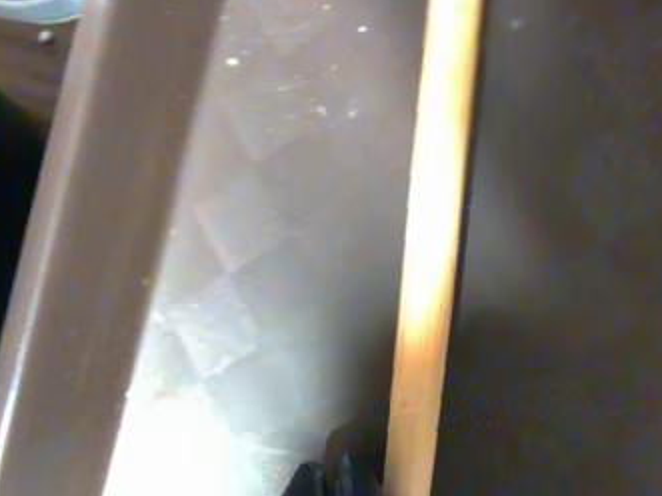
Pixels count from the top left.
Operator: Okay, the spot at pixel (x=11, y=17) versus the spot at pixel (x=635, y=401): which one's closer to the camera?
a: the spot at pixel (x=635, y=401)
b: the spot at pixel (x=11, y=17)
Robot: a
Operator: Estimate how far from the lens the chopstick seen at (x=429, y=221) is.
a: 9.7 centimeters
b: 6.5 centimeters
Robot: a
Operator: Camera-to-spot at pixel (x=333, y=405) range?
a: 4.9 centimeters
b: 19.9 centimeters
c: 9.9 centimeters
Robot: c
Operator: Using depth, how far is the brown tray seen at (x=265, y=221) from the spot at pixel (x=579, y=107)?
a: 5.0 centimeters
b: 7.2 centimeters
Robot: a
